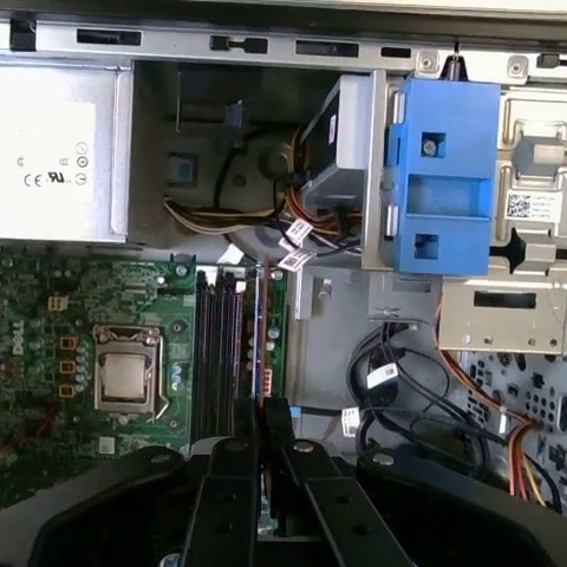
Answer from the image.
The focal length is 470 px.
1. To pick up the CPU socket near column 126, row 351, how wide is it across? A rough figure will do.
About 5 cm
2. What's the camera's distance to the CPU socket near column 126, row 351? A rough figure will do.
About 35 cm
